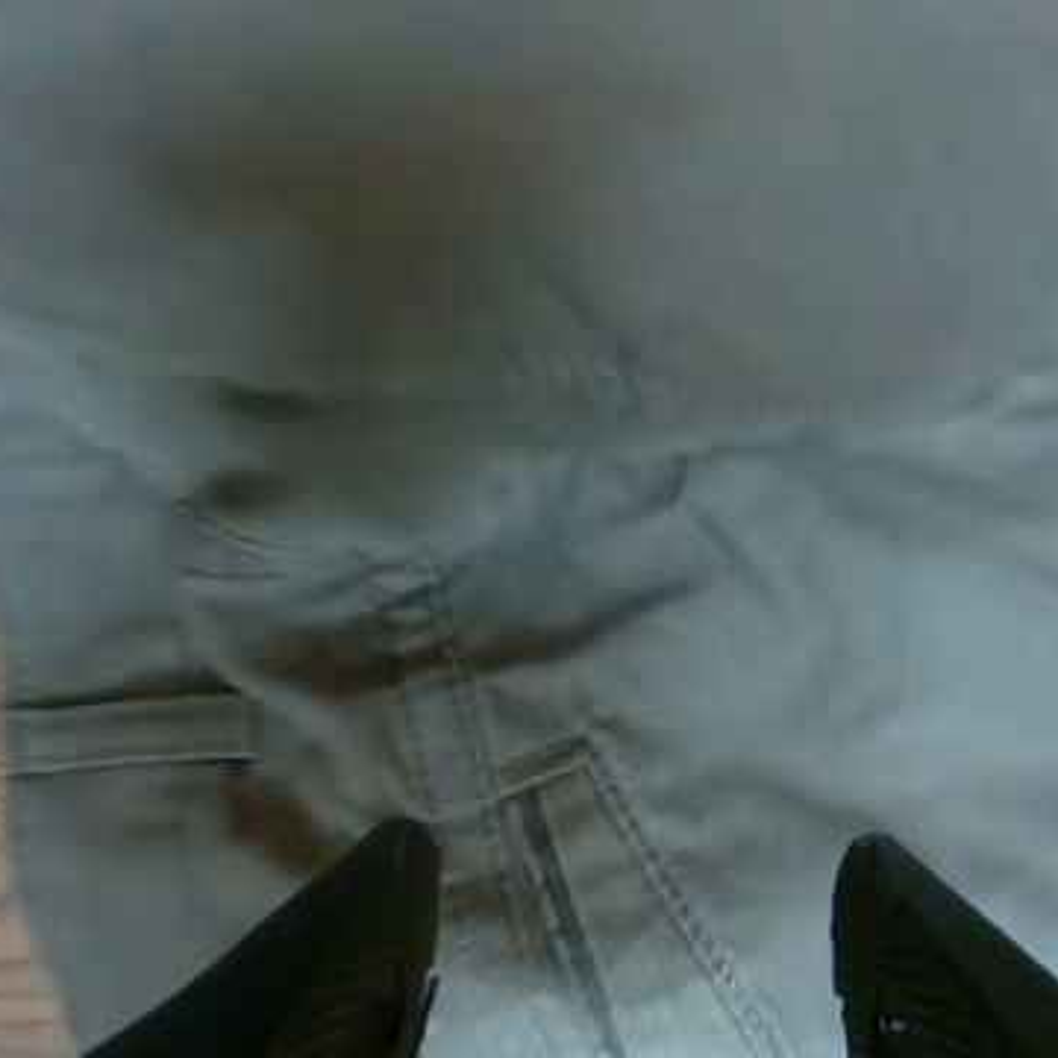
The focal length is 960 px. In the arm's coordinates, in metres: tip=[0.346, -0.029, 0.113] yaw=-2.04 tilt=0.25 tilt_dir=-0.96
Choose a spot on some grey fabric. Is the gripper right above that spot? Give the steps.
Grey fabric: at (780, 427)
Going straight down, the gripper lands at: (575, 562)
Offset right in the picture ≈ 0.043 m
Offset up in the picture ≈ 0.030 m
Picture right, in the arm's axes = (cos(yaw), sin(yaw)) = (cos(-2.04), sin(-2.04)) = (-0.452, -0.892)
Picture up, in the arm's axes = (-sin(yaw), cos(yaw)) = (0.892, -0.452)
Move = offset right × picture right + offset up × picture up = 0.043 × (-0.452, -0.892) + 0.030 × (0.892, -0.452) = (0.007, -0.052) m
Goal = tip + move = (0.346, -0.029) + (0.007, -0.052) = (0.353, -0.081) m
Distance to move = √(0.007² + (-0.052)²) = 0.052 m
Lined up (within 0.02 m)? 0.052 ≥ 0.02, so no
